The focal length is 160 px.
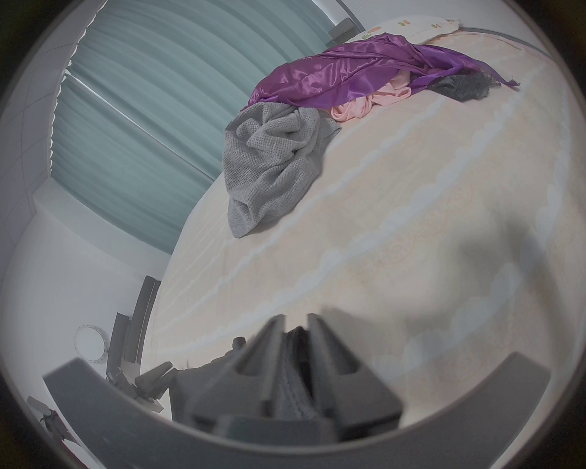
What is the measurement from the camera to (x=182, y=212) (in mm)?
1638

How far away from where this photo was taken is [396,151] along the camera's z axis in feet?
0.410

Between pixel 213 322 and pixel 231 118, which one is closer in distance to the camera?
pixel 213 322

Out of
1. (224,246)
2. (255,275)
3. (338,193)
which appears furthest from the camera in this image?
(224,246)

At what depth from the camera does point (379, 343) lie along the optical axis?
0.072 meters

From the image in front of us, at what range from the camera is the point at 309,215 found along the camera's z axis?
0.165 metres

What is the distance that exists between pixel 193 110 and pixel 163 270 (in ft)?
7.178

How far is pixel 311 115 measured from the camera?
0.193 meters

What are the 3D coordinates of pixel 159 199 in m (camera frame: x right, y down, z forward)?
(-1.519, -0.405, 1.454)

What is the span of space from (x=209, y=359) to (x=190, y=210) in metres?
1.872

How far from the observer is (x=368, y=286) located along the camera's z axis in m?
0.093

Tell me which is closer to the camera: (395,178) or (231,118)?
(395,178)

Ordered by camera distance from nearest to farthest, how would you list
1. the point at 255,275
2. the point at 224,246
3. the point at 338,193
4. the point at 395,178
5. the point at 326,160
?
the point at 395,178
the point at 338,193
the point at 255,275
the point at 326,160
the point at 224,246

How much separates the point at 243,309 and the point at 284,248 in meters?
0.084

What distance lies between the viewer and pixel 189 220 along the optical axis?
1.107m

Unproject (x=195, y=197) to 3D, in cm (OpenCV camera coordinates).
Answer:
(-105.2, -40.3, 152.4)

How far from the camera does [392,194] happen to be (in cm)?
11.1

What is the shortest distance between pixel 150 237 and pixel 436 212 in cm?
280.9

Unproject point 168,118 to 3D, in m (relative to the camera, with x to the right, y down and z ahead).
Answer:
(-1.051, -0.983, 0.917)

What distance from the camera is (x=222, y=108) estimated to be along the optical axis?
984 millimetres

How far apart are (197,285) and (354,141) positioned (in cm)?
38.9

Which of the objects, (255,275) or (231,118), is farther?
(231,118)

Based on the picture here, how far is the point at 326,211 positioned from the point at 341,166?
65 millimetres
